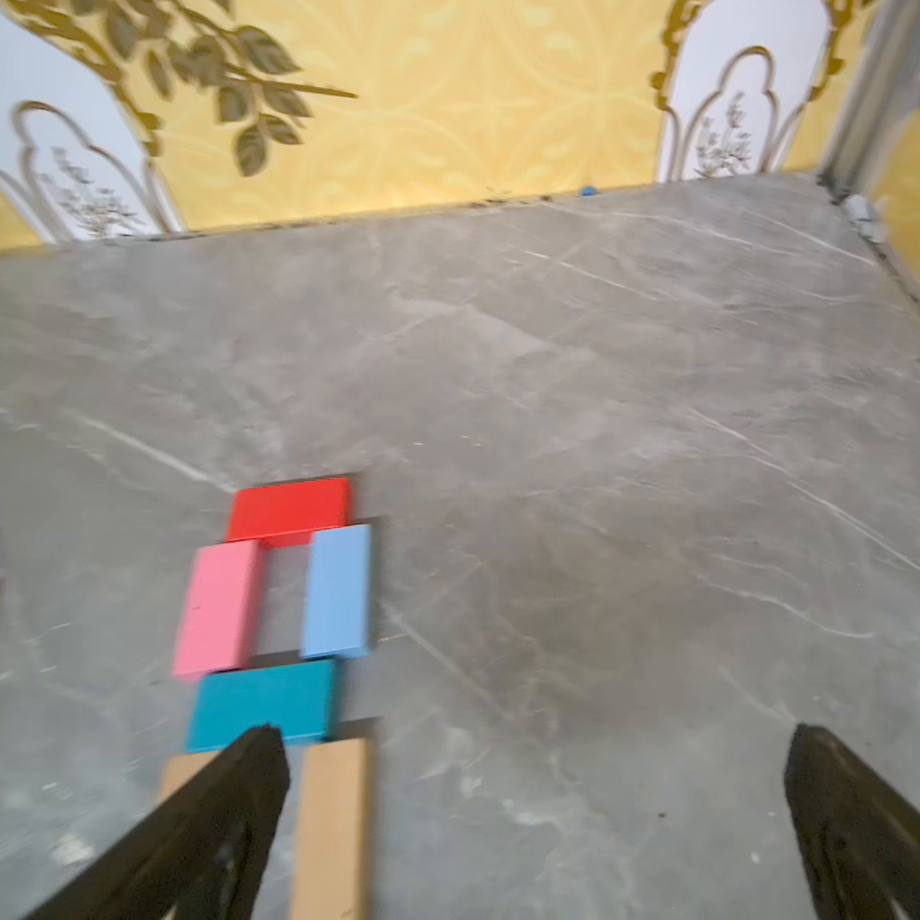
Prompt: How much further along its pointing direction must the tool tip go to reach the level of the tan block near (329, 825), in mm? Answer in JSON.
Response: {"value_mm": 67}

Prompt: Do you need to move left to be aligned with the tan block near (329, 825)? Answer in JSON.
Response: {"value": true}

